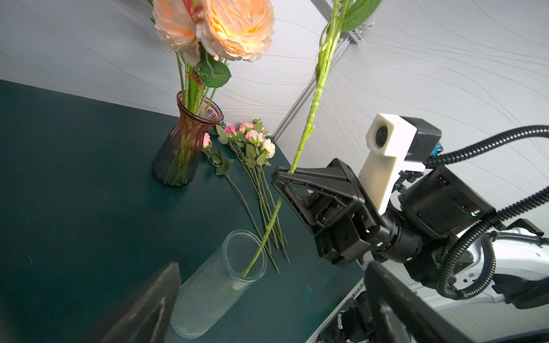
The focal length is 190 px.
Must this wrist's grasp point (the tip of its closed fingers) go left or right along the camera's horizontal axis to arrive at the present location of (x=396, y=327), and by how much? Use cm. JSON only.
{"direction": "right", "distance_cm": 5.3}

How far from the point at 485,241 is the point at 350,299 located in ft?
1.42

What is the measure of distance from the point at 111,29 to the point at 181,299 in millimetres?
584

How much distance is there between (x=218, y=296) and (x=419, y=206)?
271 mm

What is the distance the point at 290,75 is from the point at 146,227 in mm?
751

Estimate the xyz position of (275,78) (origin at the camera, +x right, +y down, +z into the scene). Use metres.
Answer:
(0.021, -0.347, 0.824)

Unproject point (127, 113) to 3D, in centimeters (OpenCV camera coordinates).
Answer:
(-42.5, -14.2, 56.8)

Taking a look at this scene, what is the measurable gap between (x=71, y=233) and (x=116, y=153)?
0.20 meters

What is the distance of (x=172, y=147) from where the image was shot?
1.442 feet

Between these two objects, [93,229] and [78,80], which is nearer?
[93,229]

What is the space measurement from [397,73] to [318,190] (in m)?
0.76

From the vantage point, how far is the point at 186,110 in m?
0.38

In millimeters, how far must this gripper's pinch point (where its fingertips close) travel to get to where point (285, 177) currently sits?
101

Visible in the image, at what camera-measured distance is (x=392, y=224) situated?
8.42 inches

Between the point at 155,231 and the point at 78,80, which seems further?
the point at 78,80

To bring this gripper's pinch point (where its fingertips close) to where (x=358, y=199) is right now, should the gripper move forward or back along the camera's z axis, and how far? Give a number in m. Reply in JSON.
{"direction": "forward", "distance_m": 0.088}

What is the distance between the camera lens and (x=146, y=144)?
53.6 centimetres

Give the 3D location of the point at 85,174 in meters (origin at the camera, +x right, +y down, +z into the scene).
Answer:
(-0.381, 0.019, 0.395)

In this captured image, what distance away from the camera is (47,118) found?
16.75 inches

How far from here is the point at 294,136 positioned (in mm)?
1019

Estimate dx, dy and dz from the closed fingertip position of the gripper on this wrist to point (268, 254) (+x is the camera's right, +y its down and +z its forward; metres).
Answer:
(-0.006, 0.177, 0.427)

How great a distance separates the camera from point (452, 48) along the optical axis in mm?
613

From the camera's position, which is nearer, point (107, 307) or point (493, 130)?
point (107, 307)

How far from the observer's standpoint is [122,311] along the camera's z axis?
0.217 feet

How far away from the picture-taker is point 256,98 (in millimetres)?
847

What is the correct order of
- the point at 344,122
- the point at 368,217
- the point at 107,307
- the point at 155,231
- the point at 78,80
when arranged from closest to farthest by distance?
the point at 368,217 → the point at 107,307 → the point at 155,231 → the point at 78,80 → the point at 344,122

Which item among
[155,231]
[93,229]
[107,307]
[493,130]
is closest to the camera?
[107,307]
